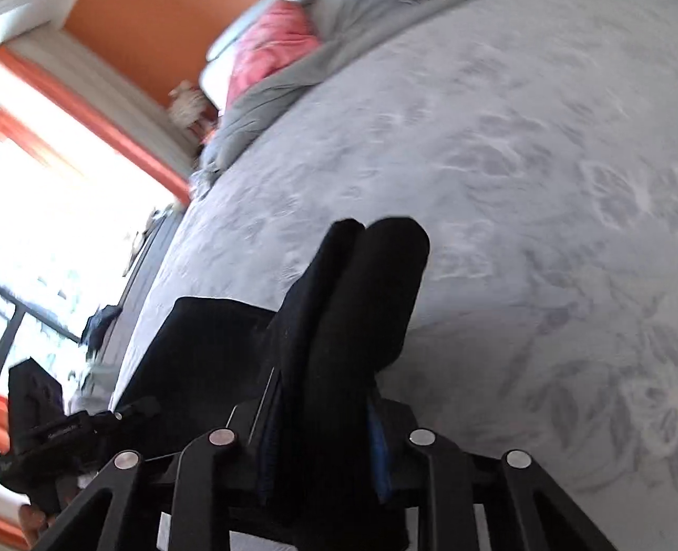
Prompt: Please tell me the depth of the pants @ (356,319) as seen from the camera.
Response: 120 mm

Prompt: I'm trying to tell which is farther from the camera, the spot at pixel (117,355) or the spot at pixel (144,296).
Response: the spot at pixel (144,296)

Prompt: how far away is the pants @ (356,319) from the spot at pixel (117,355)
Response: 1728 mm

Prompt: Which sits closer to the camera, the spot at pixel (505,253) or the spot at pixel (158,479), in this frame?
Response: the spot at pixel (158,479)

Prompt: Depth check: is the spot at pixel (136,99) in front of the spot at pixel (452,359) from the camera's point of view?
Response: no

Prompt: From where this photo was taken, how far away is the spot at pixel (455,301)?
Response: 242 mm

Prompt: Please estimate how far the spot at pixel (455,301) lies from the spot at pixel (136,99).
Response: 2604 mm

